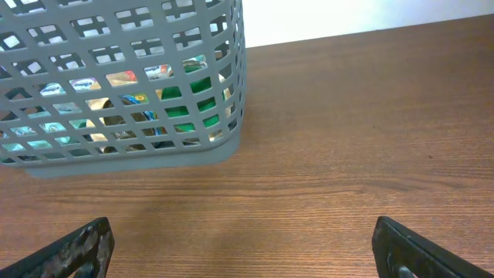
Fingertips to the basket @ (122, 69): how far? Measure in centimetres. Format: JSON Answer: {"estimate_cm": 18.8}
